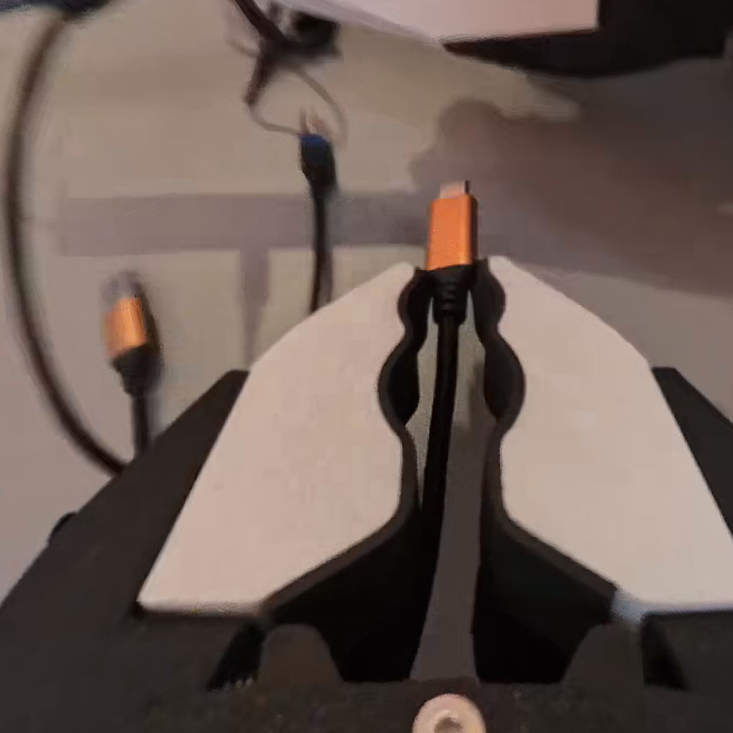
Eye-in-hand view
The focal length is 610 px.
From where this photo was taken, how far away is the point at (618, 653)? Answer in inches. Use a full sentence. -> Looking through the camera, the point at (618, 653) is about 2.2in away.
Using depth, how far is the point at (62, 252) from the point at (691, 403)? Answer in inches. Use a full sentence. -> The direct distance between the point at (62, 252) and the point at (691, 403) works out to 8.4in.
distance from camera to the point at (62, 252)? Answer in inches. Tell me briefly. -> The camera is separated from the point at (62, 252) by 9.0in.
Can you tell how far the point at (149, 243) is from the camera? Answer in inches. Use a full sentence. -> In camera coordinates, the point at (149, 243) has a depth of 8.9in.
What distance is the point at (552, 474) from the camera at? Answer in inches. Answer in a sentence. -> The distance between the camera and the point at (552, 474) comes out to 3.0in.
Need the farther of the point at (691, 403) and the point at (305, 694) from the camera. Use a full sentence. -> For the point at (691, 403) versus the point at (305, 694), the deeper object is the point at (691, 403).
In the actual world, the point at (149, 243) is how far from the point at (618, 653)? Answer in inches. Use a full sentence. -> As the crow flies, the point at (149, 243) to the point at (618, 653) is 8.2in.
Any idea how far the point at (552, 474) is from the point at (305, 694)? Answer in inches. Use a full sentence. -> The vector from the point at (552, 474) to the point at (305, 694) has a length of 1.5in.
